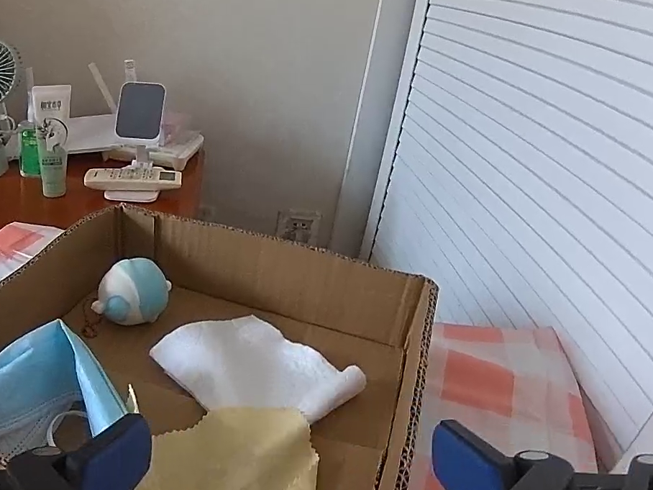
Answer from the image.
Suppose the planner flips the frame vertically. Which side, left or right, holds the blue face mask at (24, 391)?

left

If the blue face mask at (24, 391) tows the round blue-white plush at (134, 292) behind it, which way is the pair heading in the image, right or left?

left

